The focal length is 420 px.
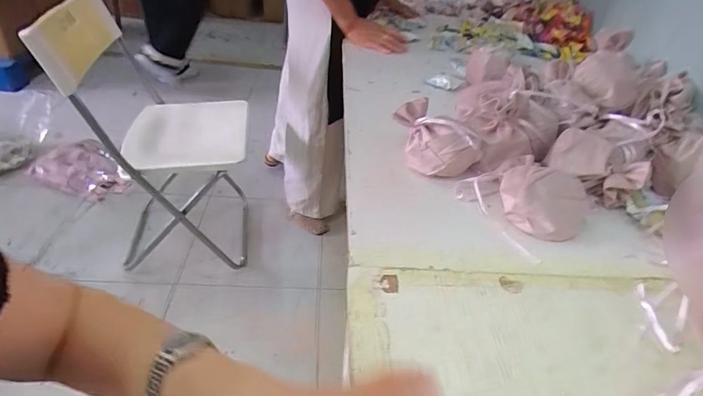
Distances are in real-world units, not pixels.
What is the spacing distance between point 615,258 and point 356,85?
55.4 cm

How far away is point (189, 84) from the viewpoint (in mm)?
2308

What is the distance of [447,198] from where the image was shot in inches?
23.45

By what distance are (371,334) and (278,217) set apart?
1.195 metres

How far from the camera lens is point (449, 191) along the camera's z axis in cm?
60.7

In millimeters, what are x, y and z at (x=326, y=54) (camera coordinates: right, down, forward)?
(-67, -391, 1146)

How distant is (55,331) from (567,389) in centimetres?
44.3

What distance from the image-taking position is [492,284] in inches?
18.82

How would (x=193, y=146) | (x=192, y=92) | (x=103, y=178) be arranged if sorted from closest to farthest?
(x=193, y=146) < (x=103, y=178) < (x=192, y=92)

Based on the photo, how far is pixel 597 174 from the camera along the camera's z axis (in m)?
0.589

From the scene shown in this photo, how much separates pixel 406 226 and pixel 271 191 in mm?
1423

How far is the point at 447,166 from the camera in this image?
618 mm

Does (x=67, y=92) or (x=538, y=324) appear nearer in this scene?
(x=538, y=324)

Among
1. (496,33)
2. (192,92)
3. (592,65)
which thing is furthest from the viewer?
(192,92)

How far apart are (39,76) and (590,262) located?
8.197 feet

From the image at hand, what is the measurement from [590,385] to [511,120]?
1.214 ft

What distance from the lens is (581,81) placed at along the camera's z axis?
68.5 centimetres

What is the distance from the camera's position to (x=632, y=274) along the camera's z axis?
1.662 ft

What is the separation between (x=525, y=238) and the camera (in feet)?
1.786

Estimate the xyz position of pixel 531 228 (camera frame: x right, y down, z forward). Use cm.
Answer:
(23.1, 3.9, 54.0)

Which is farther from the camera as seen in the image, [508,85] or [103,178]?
[103,178]

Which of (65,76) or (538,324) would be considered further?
(65,76)

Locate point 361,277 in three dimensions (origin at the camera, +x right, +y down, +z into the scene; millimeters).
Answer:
(11, 88, 470)
